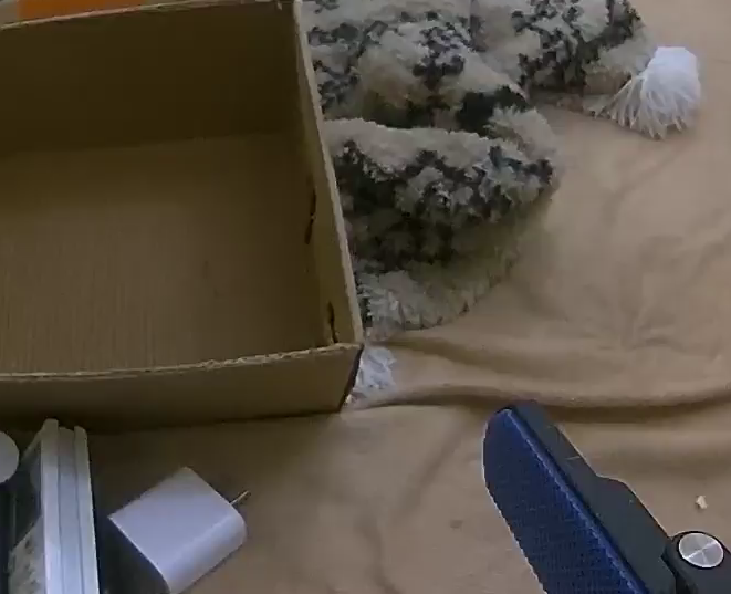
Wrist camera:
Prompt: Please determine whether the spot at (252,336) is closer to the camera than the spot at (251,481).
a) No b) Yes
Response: a)

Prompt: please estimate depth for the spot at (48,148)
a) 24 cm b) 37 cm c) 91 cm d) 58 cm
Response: b)

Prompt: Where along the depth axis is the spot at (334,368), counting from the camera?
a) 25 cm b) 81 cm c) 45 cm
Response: a)

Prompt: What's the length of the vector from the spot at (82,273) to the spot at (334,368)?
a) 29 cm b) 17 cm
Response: b)

